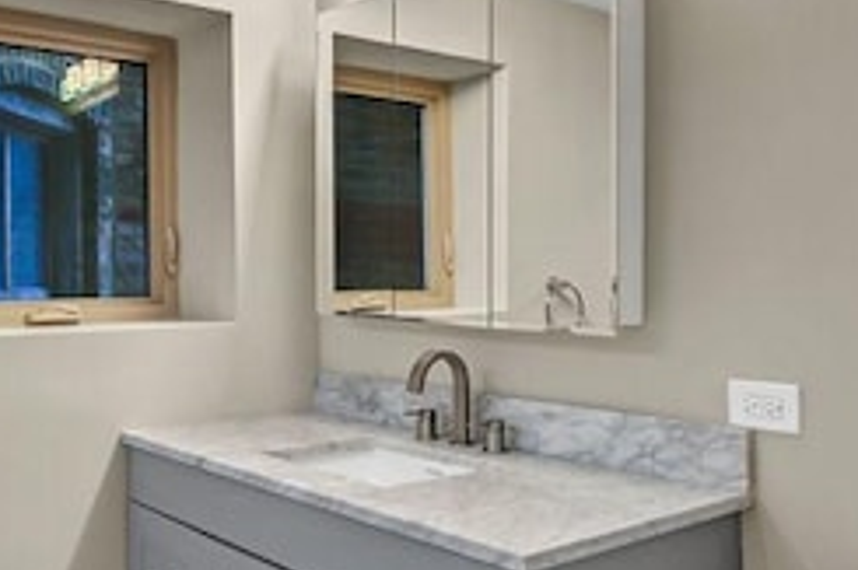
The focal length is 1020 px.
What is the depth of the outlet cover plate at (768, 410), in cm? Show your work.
Edges: (727, 407), (801, 407)
Actual size ≈ 13.4 cm
Size in pixels = 801 − 727 = 74 px
Depth = focal length × actual size ÷ size in pixels = 1020 × 13.4 ÷ 74 = 184.7 cm
